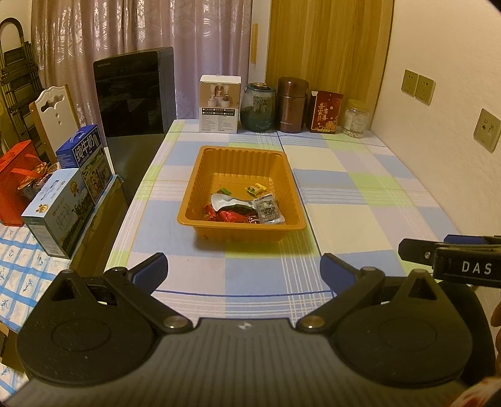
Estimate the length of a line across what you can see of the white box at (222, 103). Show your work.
Physical span ≈ 13.3 cm
Endpoints: (198, 103), (239, 104)
Span in pixels = √((239 - 198)² + (104 - 103)²) = 41 px
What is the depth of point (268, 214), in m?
0.436
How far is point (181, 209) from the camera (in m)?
0.392
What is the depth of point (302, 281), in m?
0.369
